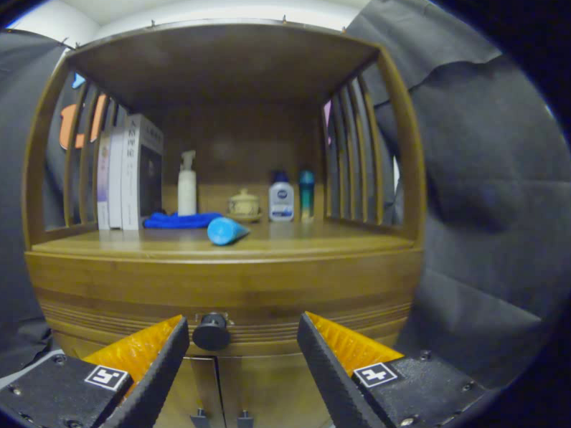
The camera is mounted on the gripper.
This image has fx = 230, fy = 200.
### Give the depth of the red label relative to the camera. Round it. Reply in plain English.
This photo doesn't show any red label.

### Locate a blue cloth with one point.
179,220

### Let me know the depth of the small lidded jar. Round it. Reply in plain English.
I'd estimate 52 cm.

### The blue tube vs the point at 201,206, which is nearer the lens? Reply in plain English.
The blue tube is in front.

### What's the range from the camera to the point at 84,104? Round it. Reply in plain English.
About 27 cm.

